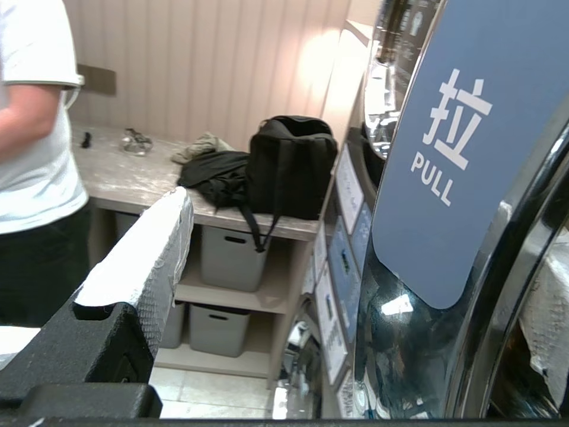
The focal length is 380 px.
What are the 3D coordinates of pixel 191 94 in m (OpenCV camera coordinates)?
(-0.336, -0.432, 1.416)

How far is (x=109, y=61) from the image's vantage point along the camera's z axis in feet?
4.465

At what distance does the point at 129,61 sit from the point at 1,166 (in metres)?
0.663

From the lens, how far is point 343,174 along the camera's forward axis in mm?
848

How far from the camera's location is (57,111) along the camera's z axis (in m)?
0.847

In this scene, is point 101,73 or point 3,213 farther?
point 101,73

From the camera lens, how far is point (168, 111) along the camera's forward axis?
4.756 ft

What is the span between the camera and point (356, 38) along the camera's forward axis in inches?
45.97

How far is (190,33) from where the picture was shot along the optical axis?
1.310 m

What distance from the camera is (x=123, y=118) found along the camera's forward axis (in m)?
1.463

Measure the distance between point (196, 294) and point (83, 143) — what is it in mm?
660

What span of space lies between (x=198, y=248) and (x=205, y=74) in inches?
25.21

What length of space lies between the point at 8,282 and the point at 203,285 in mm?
657

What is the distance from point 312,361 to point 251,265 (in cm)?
61.7

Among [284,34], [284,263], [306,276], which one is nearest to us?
[306,276]

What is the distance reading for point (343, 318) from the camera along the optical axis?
2.395 feet

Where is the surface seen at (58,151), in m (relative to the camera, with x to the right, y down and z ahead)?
(-0.535, -0.147, 0.936)

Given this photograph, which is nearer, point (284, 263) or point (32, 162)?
point (32, 162)

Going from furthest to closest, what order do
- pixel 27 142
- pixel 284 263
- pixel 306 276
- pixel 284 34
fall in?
pixel 284 263 → pixel 284 34 → pixel 306 276 → pixel 27 142

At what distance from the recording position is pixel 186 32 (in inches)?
51.57

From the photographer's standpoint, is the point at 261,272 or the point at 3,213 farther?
the point at 261,272

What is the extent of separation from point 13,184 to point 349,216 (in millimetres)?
753

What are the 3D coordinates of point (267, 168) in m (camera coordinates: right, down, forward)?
(-0.049, -0.132, 1.144)
